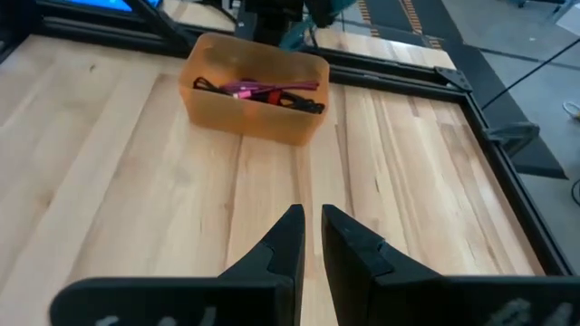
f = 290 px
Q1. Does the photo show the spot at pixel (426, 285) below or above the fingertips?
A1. In the photo, the spot at pixel (426, 285) is below the fingertips.

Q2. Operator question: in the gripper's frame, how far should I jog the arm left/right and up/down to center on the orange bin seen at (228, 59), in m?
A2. You'd move 0.099 metres to the left and 0.050 metres up.

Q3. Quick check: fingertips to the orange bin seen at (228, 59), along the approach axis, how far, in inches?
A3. 14.8 inches in the pointing direction.

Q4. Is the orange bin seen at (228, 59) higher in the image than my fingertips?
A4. Yes.

